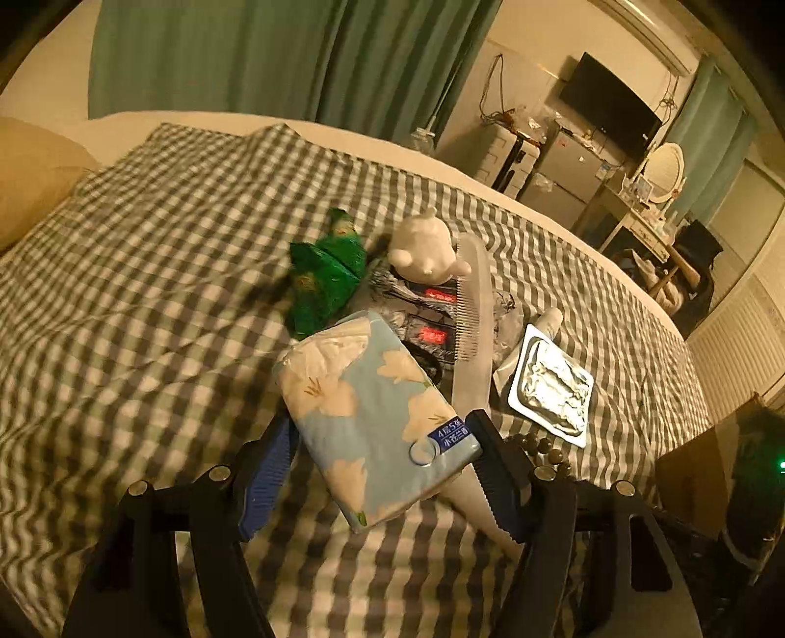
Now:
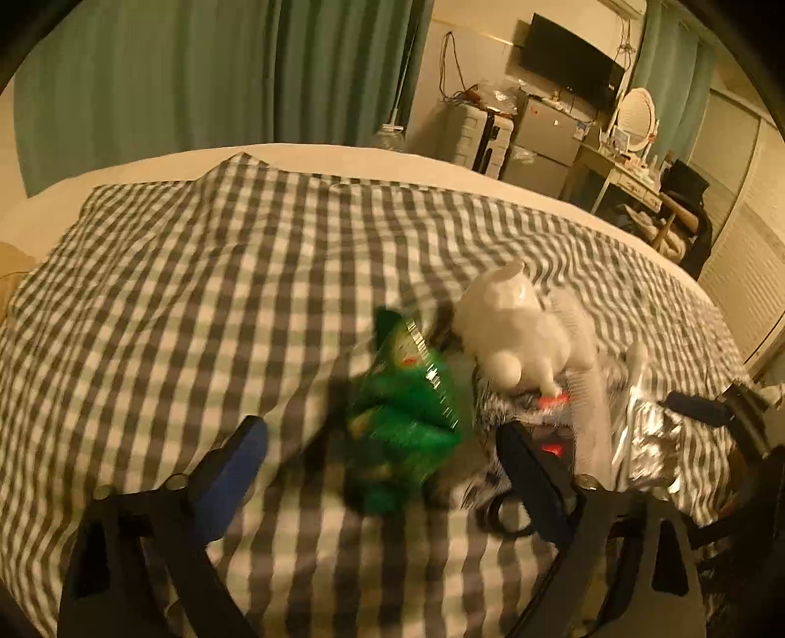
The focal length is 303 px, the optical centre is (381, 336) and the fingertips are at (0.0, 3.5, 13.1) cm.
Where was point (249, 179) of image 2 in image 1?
[284, 143]
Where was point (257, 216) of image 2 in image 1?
[283, 167]
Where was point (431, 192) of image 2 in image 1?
[413, 177]
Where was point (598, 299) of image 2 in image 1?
[534, 278]
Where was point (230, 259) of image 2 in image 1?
[258, 187]
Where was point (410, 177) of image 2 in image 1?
[403, 165]
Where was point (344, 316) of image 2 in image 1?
[321, 231]
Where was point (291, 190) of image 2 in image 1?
[311, 156]
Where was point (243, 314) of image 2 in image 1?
[258, 218]
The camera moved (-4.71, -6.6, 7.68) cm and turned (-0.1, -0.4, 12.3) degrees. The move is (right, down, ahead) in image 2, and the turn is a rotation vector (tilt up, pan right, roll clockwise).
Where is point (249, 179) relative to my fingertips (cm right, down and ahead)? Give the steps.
In image 1: (284, 143)
Lens distortion: too large to triangulate
Depth by eye ~ 21.4 cm
Right of the camera ~ -11.1 cm
Down from the camera ~ -13.2 cm
From the fingertips = (right, down, depth) - fingertips = (-11.1, -13.2, 21.4) - (0.0, 3.5, 13.1) = (-11.1, -16.7, 8.3) cm
Between the fingers? no
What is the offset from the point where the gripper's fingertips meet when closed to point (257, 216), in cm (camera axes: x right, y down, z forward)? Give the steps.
In image 1: (283, 167)
Lens distortion: too large to triangulate
Depth by eye ~ 20.4 cm
Right of the camera ~ -9.4 cm
Down from the camera ~ -9.1 cm
From the fingertips = (right, down, depth) - fingertips = (-9.4, -9.1, 20.4) - (0.0, 3.5, 13.1) = (-9.4, -12.6, 7.3) cm
Between the fingers? no
